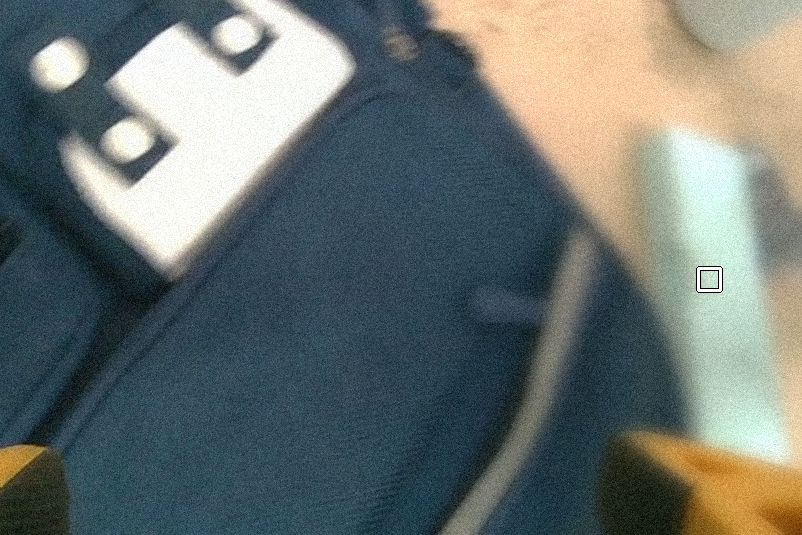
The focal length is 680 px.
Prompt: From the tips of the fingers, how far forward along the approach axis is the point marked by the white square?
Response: 25.6 cm from the fingertips.

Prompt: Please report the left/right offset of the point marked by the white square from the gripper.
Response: 21.5 cm right to line up with the point marked by the white square.

